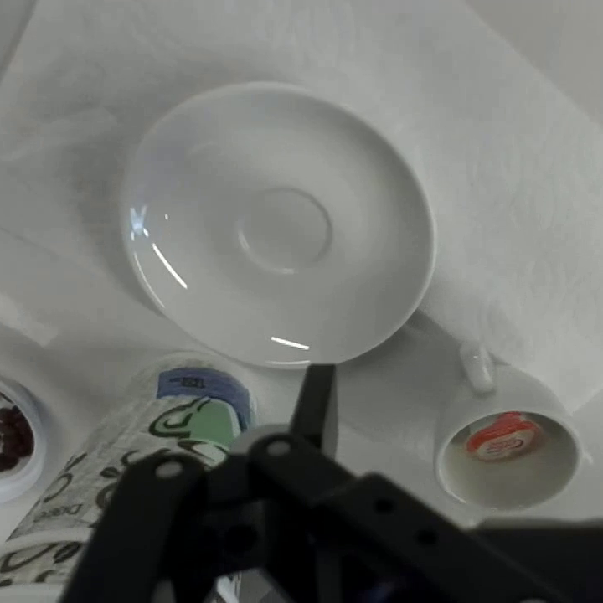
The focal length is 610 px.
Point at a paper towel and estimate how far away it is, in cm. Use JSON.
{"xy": [584, 265], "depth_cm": 26.2}
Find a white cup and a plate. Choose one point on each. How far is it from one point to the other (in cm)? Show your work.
White cup: at (506, 482), depth ~ 27.5 cm
Plate: at (275, 208), depth ~ 24.7 cm
Difference in the image plane ~ 15.4 cm
Depth difference = 27.5 - 24.7 = 2.8 cm
Distance = sqrt(difference in the image plane**2 + depth difference**2) = sqrt(15.4**2 + 2.8**2) = 15.7 cm
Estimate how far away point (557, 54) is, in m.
0.220
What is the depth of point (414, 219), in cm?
24.7
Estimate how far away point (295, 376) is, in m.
0.294
